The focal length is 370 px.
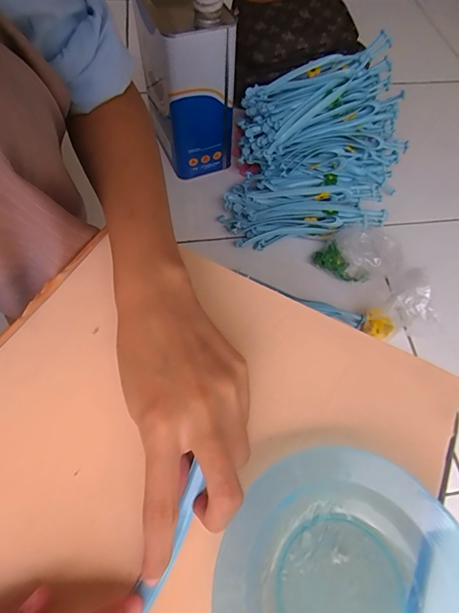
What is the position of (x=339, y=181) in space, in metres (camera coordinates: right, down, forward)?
(0.175, -0.199, 0.576)

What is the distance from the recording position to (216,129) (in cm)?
58.1

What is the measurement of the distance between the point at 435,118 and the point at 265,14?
1.504 feet

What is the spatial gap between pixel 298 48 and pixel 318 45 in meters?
0.035

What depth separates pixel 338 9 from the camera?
0.623 meters

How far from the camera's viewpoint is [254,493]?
199mm

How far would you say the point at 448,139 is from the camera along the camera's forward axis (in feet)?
2.664

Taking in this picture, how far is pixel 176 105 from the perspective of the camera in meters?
0.518

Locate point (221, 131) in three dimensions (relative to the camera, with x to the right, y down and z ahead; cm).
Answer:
(-1.3, -28.3, 58.9)

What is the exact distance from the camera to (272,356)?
0.257 metres

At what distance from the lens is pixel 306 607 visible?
0.199 metres

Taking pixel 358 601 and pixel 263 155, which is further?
pixel 263 155

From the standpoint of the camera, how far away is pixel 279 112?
1.779ft

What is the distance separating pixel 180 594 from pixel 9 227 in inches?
8.61

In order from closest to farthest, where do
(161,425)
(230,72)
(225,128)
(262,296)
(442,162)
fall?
(161,425) < (262,296) < (230,72) < (225,128) < (442,162)

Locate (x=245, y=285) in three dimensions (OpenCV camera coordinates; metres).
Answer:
(0.012, -0.017, 0.280)

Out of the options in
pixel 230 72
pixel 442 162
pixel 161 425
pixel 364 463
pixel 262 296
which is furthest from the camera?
pixel 442 162

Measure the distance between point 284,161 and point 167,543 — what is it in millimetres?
528

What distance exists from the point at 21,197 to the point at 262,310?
6.48 inches

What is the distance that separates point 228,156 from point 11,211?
19.74 inches

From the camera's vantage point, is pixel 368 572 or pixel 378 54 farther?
pixel 378 54

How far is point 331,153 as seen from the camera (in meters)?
0.559

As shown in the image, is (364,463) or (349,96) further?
(349,96)
